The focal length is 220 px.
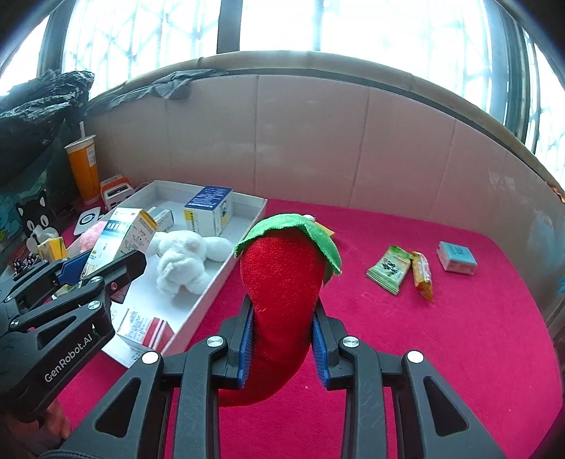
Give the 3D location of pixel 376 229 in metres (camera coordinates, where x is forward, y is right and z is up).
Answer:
(0.373, 0.178, 0.026)

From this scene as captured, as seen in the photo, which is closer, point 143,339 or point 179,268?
point 143,339

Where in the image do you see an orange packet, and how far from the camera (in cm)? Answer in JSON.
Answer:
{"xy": [422, 275], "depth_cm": 24.8}

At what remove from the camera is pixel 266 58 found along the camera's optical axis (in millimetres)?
298

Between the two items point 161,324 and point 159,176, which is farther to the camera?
point 159,176

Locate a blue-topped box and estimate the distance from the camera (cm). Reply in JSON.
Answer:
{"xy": [208, 208], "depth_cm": 29.0}

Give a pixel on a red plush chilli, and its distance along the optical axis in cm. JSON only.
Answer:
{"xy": [283, 300], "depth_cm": 9.5}

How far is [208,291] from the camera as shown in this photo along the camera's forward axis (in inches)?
7.91

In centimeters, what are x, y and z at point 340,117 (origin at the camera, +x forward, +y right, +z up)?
(32.9, 10.9, 22.4)

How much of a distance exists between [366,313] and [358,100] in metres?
0.343

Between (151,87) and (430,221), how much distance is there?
0.691m

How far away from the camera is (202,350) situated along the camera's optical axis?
2.81 inches

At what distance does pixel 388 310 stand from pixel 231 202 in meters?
0.285

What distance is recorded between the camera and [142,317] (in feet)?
0.553

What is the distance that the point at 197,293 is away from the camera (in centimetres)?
22.4

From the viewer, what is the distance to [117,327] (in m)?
0.183

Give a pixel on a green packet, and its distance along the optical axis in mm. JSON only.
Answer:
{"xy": [390, 270], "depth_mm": 271}

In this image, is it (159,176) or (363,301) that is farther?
(159,176)

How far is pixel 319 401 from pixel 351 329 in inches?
3.47

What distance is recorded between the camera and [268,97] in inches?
12.75

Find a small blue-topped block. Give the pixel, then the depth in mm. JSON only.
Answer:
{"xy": [457, 256], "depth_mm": 273}

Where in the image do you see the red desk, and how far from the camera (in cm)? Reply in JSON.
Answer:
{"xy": [441, 335], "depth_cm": 19.6}

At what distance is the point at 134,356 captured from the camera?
0.539 feet
